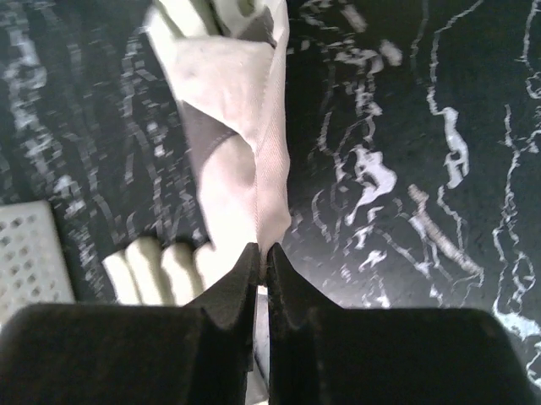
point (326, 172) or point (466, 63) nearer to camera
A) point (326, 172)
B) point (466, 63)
B)
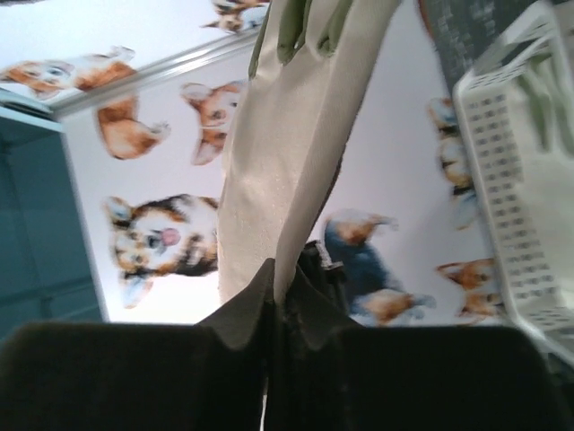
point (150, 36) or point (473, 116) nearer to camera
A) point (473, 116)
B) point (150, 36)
A)
